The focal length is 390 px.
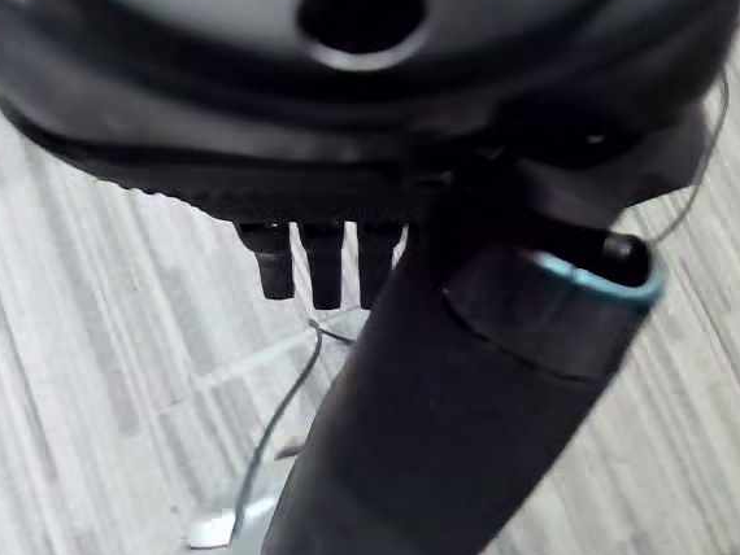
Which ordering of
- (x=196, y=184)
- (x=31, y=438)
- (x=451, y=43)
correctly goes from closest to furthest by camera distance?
(x=451, y=43), (x=196, y=184), (x=31, y=438)

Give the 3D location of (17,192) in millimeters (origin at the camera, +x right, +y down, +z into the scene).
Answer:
(-579, -140, 659)

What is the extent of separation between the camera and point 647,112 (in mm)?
48

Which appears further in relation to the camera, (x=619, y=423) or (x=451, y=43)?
(x=619, y=423)

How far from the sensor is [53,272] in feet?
2.100

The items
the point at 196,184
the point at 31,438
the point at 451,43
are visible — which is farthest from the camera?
the point at 31,438

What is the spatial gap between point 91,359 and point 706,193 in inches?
42.57

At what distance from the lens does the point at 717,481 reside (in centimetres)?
63.3

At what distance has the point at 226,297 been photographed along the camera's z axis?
64.8cm

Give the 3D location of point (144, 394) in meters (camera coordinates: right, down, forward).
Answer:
(-0.348, 0.182, 0.614)

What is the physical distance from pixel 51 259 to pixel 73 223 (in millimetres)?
67

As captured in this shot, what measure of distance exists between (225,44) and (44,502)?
79.4 cm

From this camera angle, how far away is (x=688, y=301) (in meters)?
0.673

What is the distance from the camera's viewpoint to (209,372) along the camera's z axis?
62.6cm

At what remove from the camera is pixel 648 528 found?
24.20 inches

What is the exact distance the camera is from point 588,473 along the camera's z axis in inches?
24.40

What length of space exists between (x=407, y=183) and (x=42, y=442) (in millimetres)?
775

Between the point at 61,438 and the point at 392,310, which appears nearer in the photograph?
the point at 392,310

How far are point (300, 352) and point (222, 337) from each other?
12.7 centimetres

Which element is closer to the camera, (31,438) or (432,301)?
(432,301)

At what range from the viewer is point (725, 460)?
639 mm

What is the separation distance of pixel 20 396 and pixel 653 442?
1.006 meters

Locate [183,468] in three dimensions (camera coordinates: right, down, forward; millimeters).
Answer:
(-281, 289, 596)
